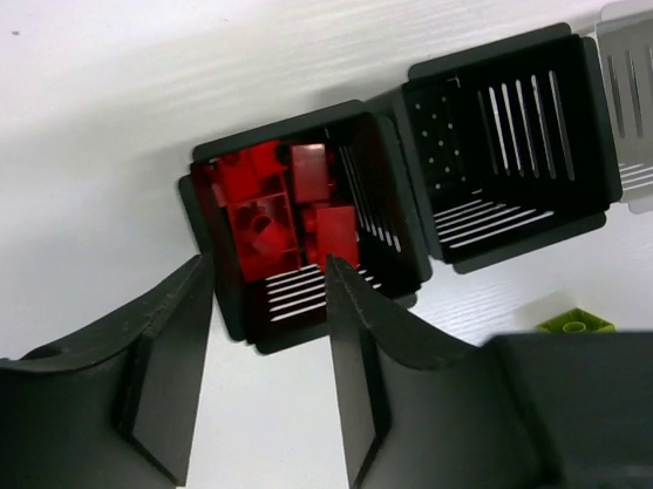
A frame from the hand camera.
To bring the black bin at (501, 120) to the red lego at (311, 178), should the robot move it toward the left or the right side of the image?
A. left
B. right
A
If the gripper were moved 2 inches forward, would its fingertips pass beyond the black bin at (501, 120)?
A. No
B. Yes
A
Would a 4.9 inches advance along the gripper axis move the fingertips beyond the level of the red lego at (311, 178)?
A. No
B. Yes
B
